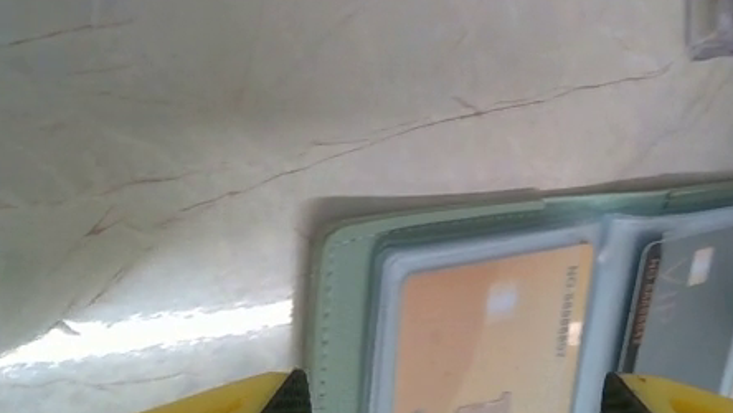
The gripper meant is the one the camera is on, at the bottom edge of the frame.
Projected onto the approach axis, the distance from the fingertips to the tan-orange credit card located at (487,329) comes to 4.7cm.
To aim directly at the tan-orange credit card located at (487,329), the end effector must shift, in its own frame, down.
